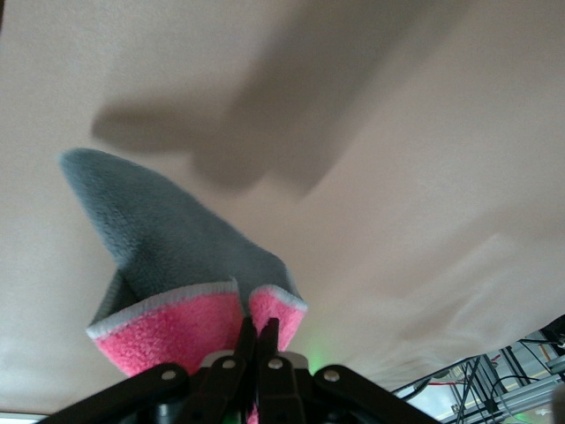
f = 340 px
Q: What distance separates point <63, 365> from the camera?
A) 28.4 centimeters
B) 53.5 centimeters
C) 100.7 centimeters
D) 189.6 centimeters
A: B)
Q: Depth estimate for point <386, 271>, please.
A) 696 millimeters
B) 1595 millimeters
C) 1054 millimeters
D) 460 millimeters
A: D)
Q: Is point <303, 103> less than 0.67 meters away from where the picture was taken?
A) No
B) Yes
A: B)
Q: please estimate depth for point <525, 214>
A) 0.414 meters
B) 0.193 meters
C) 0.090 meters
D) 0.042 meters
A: A)
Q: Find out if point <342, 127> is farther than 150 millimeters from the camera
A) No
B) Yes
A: B)
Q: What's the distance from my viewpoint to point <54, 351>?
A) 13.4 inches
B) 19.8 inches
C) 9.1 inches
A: B)
